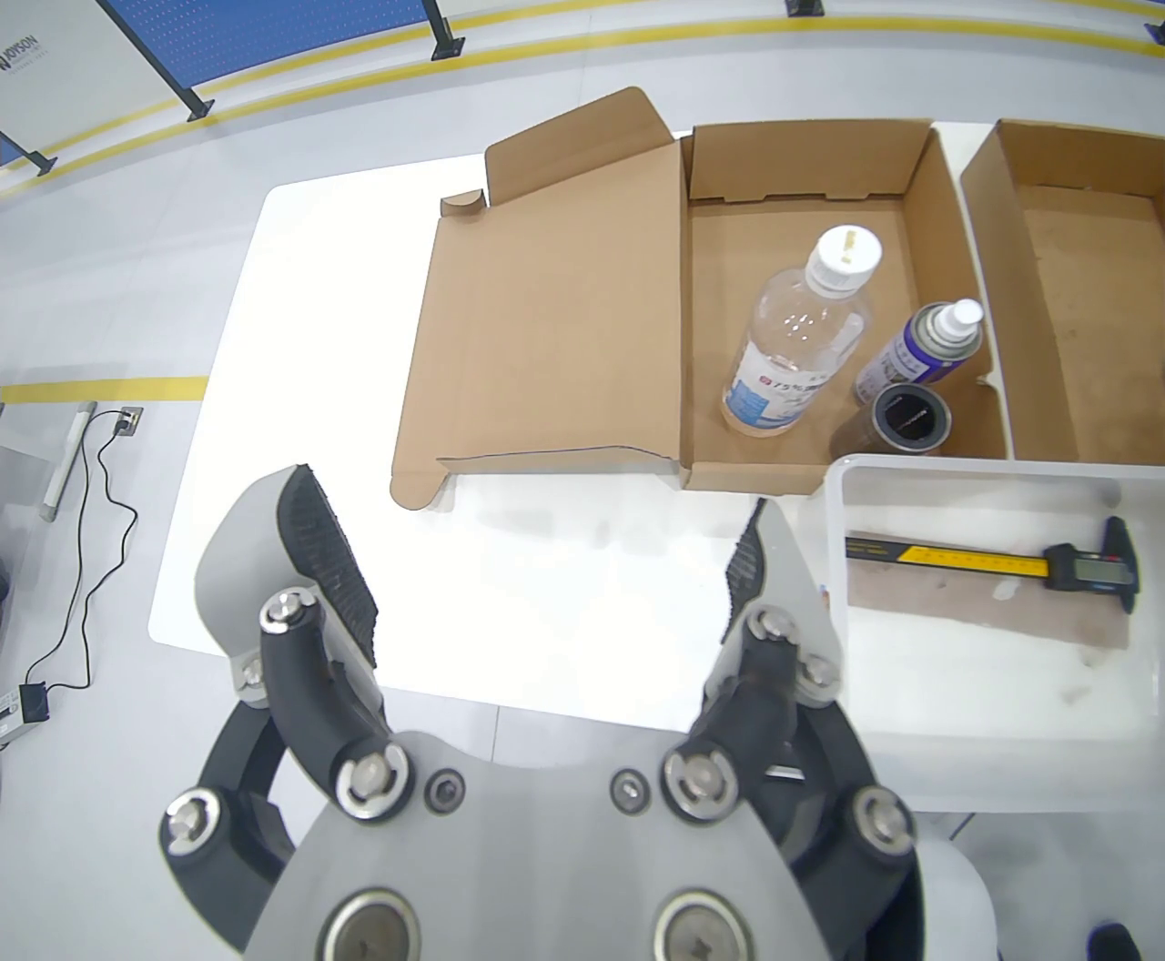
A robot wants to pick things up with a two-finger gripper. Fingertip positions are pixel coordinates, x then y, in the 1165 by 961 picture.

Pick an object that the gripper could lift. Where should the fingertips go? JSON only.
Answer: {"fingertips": [[775, 242], [858, 349]]}

